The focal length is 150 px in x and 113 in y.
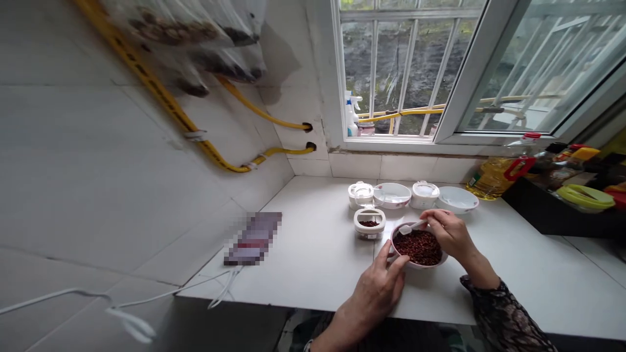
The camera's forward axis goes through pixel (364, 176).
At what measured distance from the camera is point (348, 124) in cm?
58.4

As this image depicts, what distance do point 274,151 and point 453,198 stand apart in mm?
637

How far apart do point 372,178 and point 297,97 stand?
0.432 m

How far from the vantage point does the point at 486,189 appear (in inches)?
21.32

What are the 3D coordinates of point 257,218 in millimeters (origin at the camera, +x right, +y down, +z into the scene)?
(-315, 163, 454)

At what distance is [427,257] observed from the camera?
0.317 m

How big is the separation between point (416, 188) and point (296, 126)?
46.0 cm

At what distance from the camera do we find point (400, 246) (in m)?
0.356

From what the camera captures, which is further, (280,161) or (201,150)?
(280,161)

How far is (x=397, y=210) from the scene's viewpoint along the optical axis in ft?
1.650

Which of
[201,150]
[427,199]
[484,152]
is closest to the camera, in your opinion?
[201,150]

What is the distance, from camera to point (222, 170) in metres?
0.347

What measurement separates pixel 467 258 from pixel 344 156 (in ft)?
1.616

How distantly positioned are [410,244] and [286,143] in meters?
0.574

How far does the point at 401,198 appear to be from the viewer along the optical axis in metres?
0.519

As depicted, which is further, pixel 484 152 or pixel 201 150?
pixel 484 152

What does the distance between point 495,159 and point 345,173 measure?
51.6 centimetres

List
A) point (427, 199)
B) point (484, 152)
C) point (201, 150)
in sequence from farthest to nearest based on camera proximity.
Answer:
point (484, 152)
point (427, 199)
point (201, 150)

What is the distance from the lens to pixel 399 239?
378mm

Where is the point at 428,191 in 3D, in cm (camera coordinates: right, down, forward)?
(18.7, 5.7, 44.9)

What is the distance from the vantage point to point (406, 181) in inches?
27.06

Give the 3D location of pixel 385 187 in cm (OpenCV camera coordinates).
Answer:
(7.3, 4.9, 52.3)
